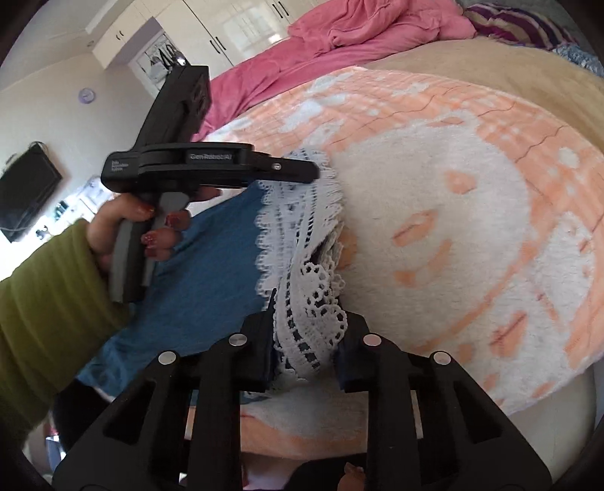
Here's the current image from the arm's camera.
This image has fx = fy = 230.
Q: How far away from the viewer does point (x=138, y=207) sit (m)?
A: 0.141 m
Q: is point (x=453, y=332) nearer to camera compared to point (x=422, y=258)
Return a boolean.
A: True
Q: how far away is point (x=170, y=223) from the camera in this shot
Measure in m.
A: 0.164 m
Q: Is point (x=489, y=311) nearer to the camera than point (x=419, y=212), or the other way round?
A: Point (x=489, y=311)
Q: Give an estimate of the distance between point (x=138, y=207) and point (x=170, y=223). Measure in m.
A: 0.030 m
Q: how far away is point (x=346, y=214) from the camera in this shot
Measure in m.
A: 0.153 m
